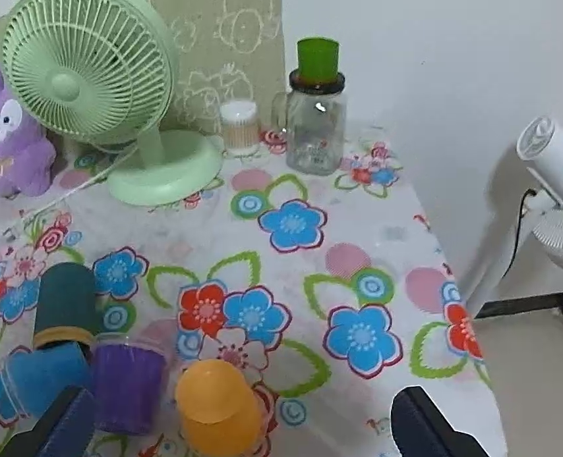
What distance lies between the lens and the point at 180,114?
2.091ft

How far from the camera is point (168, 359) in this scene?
1.221 feet

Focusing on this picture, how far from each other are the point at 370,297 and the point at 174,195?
0.292 metres

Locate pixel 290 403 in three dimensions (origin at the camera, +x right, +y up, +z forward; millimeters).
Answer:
(10, -156, 340)

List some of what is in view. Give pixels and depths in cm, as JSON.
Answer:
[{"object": "purple cup", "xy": [126, 388], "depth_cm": 29.3}, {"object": "orange cup", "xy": [215, 407], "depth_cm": 26.0}, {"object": "dark teal cup", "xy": [64, 308], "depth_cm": 35.3}, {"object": "blue cup", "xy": [41, 374], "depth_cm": 29.4}]

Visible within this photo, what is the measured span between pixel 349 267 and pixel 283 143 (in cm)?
26.3

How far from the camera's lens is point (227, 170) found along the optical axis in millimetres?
585

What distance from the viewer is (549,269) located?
1.092 metres

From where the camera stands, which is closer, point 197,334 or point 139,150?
point 197,334

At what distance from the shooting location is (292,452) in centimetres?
30.7

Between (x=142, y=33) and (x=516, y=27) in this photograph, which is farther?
(x=516, y=27)

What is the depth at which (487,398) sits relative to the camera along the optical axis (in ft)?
1.101

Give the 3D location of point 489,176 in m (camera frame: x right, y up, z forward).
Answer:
(0.445, 0.121, 0.786)

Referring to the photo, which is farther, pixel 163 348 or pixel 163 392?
pixel 163 348

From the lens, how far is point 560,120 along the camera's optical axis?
685mm

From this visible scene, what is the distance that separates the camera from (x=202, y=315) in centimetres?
40.9

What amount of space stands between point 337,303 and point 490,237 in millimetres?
684

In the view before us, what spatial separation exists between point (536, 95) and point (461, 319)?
1.753 feet
